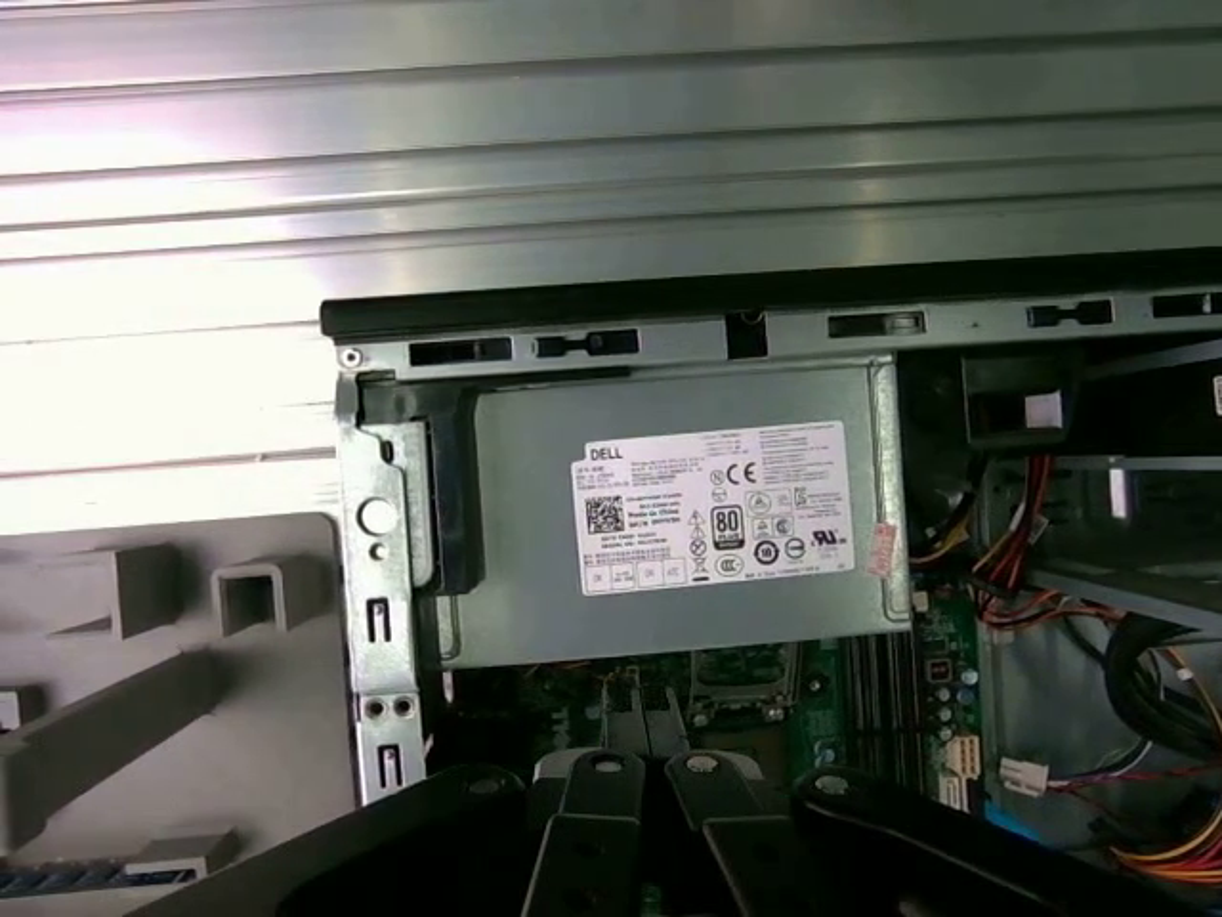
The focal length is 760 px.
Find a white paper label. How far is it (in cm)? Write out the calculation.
Location: (718, 507)
Edge pixels: (575, 521), (849, 495)
Apparent span = sqrt((849 - 575)^2 + (521 - 495)^2) = 275 px
True span: about 7.8 cm
Distance from the camera = focal length * true span / apparent span = 760 * 7.8 / 275 = 21.6 cm
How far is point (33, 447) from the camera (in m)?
0.362
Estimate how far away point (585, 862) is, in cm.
8.6
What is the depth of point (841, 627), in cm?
21.5
